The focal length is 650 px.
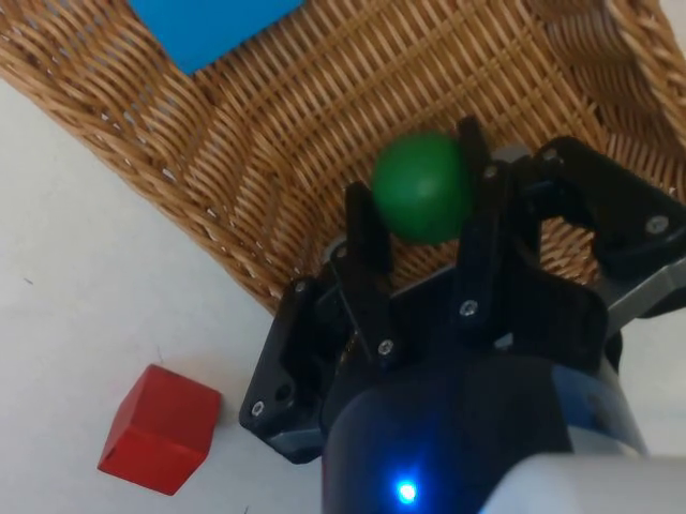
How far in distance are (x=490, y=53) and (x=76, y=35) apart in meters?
0.164

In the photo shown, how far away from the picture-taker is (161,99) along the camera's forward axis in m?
0.265

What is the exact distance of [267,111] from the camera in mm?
290

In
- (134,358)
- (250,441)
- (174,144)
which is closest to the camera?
(174,144)

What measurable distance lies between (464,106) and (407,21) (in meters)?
0.045

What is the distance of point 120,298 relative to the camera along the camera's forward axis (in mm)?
373

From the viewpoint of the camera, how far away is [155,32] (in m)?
0.213

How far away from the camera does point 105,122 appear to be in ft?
0.804

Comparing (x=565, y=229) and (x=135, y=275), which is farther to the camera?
(x=135, y=275)

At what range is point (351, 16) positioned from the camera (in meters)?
0.263

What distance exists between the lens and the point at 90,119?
0.241m

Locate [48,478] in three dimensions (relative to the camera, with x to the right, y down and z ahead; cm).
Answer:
(-21.5, 15.2, 47.6)

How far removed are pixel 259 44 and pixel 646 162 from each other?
169mm

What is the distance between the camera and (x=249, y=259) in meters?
0.281

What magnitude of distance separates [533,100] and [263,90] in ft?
0.385

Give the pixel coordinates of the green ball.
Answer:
[420, 185]

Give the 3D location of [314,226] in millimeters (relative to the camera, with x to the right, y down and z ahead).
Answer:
(-15, -20, 316)
